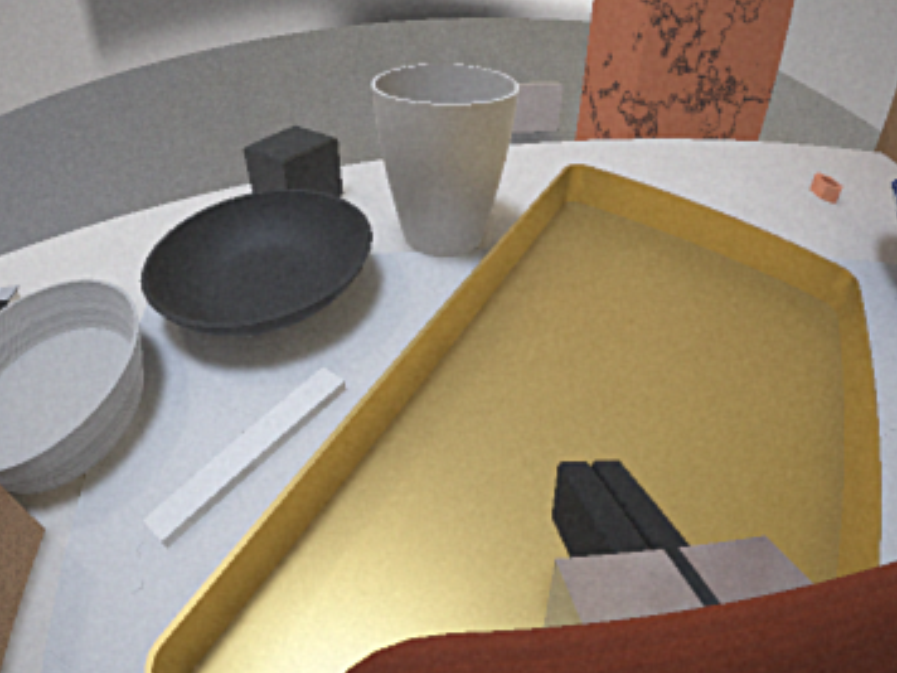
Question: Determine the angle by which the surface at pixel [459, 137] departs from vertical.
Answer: About 5°

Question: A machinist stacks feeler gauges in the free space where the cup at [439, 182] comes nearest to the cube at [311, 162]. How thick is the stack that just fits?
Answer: About 44 millimetres

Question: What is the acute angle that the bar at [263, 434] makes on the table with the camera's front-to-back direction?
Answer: About 35°

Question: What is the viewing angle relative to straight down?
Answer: About 46°

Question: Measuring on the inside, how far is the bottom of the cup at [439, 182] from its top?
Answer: About 80 millimetres

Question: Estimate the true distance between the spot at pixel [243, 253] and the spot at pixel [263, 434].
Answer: About 117 millimetres

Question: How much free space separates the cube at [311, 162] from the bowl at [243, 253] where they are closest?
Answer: About 7 millimetres

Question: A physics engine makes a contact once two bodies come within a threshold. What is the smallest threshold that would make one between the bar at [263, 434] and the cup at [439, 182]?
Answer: About 87 millimetres

